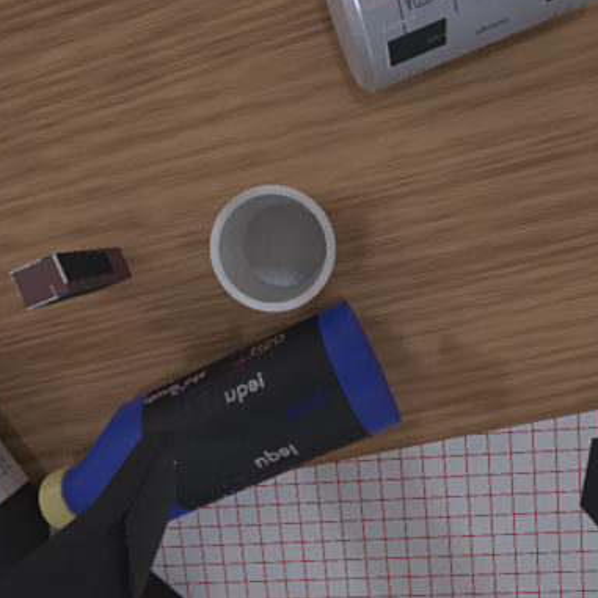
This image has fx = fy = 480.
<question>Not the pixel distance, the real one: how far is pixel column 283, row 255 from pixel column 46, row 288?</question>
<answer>Roughly 12 cm.</answer>
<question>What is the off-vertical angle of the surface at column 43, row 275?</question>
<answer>Roughly 90°.</answer>
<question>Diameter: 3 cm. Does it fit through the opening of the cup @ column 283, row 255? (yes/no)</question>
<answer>Yes.</answer>
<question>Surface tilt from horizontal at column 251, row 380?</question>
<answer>Roughly 41°.</answer>
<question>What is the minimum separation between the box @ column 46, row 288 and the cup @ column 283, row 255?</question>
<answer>Roughly 6 cm.</answer>
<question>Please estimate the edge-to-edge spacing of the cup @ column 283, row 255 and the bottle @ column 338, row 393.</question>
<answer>Roughly 1 cm.</answer>
